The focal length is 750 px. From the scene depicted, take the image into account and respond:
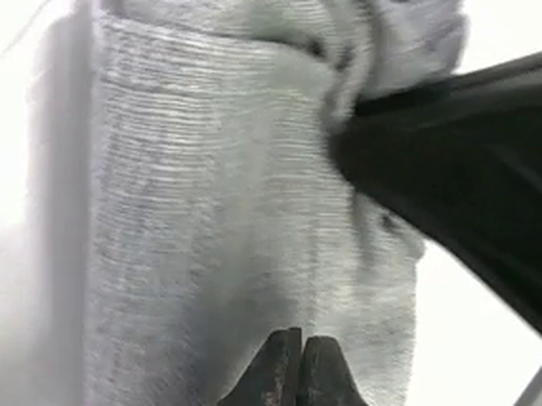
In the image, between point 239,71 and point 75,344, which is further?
point 75,344

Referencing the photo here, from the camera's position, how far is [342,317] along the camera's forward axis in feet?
0.519

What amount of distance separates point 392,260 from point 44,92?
0.262 ft

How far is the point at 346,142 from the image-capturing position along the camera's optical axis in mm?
145

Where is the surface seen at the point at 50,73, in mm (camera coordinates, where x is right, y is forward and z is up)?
(-35, 126, 21)

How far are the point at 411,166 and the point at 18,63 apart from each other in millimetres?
69

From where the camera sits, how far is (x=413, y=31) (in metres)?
0.139

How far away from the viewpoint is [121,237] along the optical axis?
0.124m

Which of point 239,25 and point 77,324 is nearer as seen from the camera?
point 239,25

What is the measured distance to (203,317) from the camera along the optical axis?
133mm

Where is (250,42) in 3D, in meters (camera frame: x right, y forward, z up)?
(-0.003, 0.120, 0.025)

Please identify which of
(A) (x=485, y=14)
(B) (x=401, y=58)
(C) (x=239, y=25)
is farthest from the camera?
(A) (x=485, y=14)

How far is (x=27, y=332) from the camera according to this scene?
136mm

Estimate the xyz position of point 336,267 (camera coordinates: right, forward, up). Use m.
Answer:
(0.014, 0.153, -0.014)

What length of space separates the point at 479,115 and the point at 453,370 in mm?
145

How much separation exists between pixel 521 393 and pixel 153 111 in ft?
0.762

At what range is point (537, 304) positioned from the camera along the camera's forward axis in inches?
5.15

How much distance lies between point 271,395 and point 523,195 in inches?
2.20

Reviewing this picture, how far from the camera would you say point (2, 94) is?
122 mm

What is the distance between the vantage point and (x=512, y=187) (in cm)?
12.6

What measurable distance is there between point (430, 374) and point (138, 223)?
0.481 ft

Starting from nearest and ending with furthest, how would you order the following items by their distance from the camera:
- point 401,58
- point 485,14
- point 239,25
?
point 239,25
point 401,58
point 485,14
